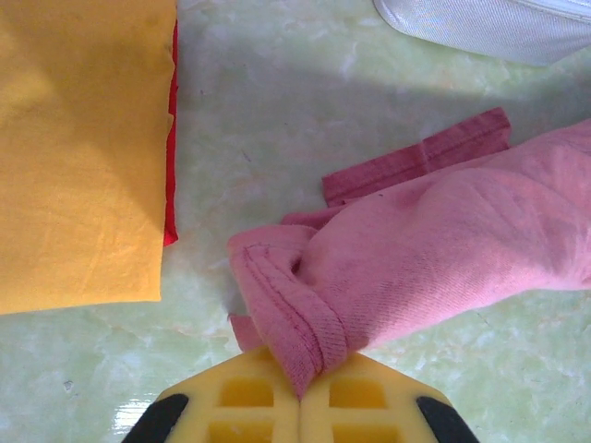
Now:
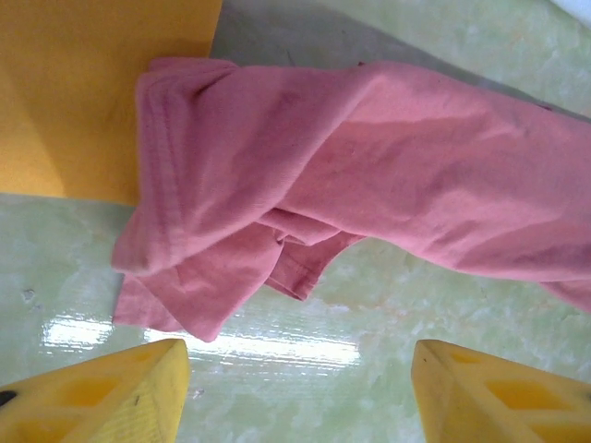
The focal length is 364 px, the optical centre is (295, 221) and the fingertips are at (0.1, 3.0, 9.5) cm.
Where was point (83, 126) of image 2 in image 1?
[85, 253]
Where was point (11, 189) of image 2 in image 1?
[47, 304]
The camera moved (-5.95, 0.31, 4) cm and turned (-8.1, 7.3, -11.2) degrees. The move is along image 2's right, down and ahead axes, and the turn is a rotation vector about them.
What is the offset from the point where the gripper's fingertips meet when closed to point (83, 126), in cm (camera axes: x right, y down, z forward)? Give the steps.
In image 1: (85, 253)
Lens distortion: small
Corrected for the turn = (85, 253) rotated by (8.1, -7.3, 11.2) degrees = (19, 152)
Shift in x = 19 - 83 = -64 px
Pixels from centre = 19 - 295 = -276 px
Depth = (focal length × move right - pixels from centre × move ahead) / shift = (364 × (-5.95) - (-276) × 4) / (-64) = (-2165.8 - (-1104)) / (-64) = -1061.8 / (-64) = 16.6 cm
Right of the camera = (x - centre x) × depth / focal length = (83 - 295) × 16.6 / 364 = -9.7 cm
Down from the camera = (y - centre y) × depth / focal length = (126 - 221) × 16.6 / 364 = -4.3 cm
Offset = (right, down, depth) - fingertips = (-9.7, -4.3, 16.6) - (0.1, 3.0, 9.5) = (-9.8, -7.3, 7.1) cm
Between the fingers? no
